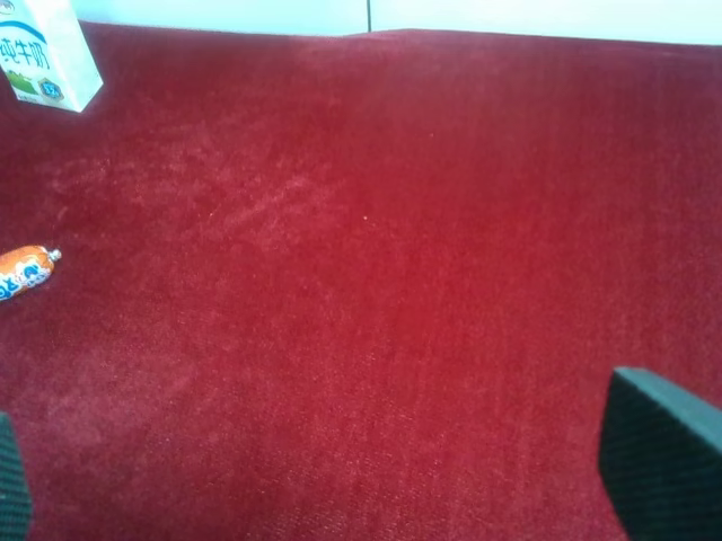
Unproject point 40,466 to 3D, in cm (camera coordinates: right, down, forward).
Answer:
(-18.6, 10.3, 39.6)

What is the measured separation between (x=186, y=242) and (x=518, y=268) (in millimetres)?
234

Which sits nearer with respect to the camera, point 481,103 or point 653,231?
point 653,231

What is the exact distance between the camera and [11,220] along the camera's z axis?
20.28 inches

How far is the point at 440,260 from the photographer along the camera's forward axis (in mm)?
477

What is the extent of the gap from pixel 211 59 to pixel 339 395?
1.202 ft

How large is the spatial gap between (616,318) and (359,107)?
27.4 centimetres

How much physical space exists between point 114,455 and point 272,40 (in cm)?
41.3

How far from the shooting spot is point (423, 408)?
1.342 ft

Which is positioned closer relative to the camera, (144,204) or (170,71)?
(144,204)

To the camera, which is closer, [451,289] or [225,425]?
[225,425]

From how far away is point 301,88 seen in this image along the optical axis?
59.9cm

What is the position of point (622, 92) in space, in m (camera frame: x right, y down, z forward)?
(0.210, -0.159, 0.578)

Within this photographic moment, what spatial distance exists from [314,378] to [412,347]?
64 mm

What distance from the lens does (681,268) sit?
0.465 m

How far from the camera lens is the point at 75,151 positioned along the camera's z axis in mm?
559

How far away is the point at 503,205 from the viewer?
506 mm

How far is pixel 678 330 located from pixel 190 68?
0.457 metres

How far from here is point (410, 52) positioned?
626 mm

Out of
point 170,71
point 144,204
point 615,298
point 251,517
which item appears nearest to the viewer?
point 251,517

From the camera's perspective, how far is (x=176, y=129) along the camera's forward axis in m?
0.572

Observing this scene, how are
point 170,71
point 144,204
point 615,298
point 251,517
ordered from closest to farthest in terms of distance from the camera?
point 251,517 → point 615,298 → point 144,204 → point 170,71

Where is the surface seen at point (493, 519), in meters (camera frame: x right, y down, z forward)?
(0.067, 0.124, 0.369)
